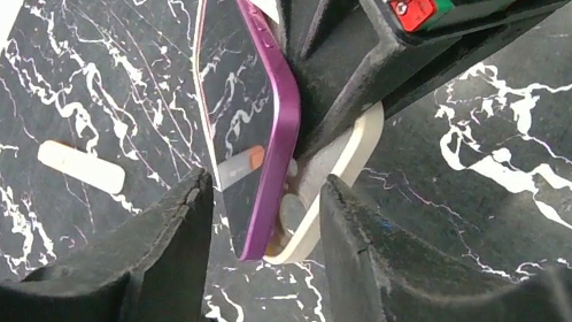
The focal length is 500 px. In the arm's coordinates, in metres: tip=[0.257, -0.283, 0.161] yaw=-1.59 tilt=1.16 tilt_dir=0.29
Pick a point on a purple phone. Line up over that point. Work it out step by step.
Purple phone: pixel (246, 81)
Going straight down, the gripper lands at: (264, 182)
Error right in the image ~ -0.009 m
Error up in the image ~ 0.033 m
Image right, in the arm's axes = (cos(yaw), sin(yaw)) = (cos(-1.59), sin(-1.59)) = (-0.019, -1.000)
Image up, in the arm's axes = (-sin(yaw), cos(yaw)) = (1.000, -0.019)
Move = error right * image right + error up * image up = -0.009 * (-0.019, -1.000) + 0.033 * (1.000, -0.019) = (0.033, 0.008) m
Goal = tip + move = (0.257, -0.283) + (0.033, 0.008) = (0.290, -0.275) m
Distance to move = sqrt(0.033**2 + 0.008**2) = 0.034 m
Lined up to begin with (within 0.02 m)? 0.034 >= 0.02, so no
